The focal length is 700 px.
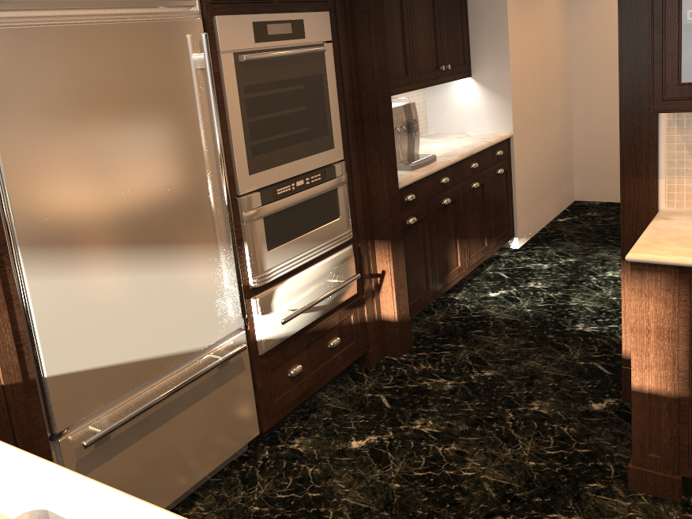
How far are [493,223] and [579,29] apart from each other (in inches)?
92.1

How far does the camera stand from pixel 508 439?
3.02 m

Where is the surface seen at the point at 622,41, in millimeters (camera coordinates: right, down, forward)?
(1104, -870, 2715)

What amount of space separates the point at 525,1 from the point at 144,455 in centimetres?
427

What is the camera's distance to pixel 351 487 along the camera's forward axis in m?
2.82

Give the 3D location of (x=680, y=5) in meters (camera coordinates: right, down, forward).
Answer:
(1.14, -0.87, 2.31)

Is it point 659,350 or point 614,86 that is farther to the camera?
point 614,86

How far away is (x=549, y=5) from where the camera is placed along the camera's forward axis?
5613 mm

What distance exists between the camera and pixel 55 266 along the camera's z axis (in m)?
2.15

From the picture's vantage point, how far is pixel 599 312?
4.14 m

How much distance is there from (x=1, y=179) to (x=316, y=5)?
1.68m

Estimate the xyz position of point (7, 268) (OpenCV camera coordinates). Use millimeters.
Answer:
(-973, 26, 2022)

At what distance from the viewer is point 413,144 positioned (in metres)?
4.33

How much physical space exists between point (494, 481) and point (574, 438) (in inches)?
17.5

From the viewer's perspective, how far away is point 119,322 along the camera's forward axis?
2.37 metres

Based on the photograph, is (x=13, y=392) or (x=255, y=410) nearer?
(x=13, y=392)

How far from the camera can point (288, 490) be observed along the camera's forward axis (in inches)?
112

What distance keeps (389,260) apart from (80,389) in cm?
182

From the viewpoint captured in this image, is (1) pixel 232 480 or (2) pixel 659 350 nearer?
(2) pixel 659 350

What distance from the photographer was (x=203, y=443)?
2771 millimetres

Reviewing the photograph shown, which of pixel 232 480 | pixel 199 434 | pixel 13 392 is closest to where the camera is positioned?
pixel 13 392

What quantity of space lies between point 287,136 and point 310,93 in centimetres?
26

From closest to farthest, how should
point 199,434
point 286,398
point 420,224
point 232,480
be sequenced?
point 199,434, point 232,480, point 286,398, point 420,224
